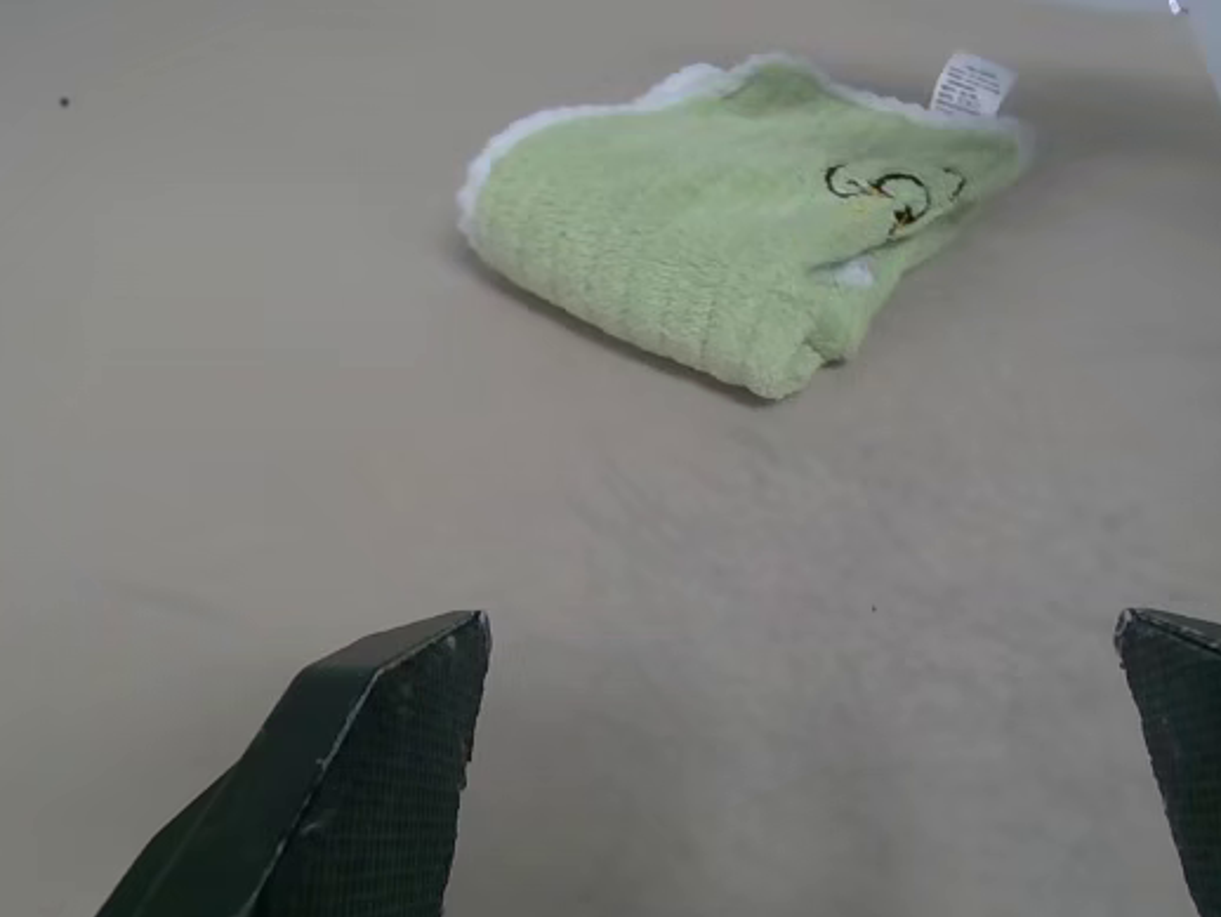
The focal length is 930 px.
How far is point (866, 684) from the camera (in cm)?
18.8
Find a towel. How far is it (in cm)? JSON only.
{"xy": [729, 220], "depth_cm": 26.2}
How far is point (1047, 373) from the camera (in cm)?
27.0
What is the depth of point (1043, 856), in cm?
16.6
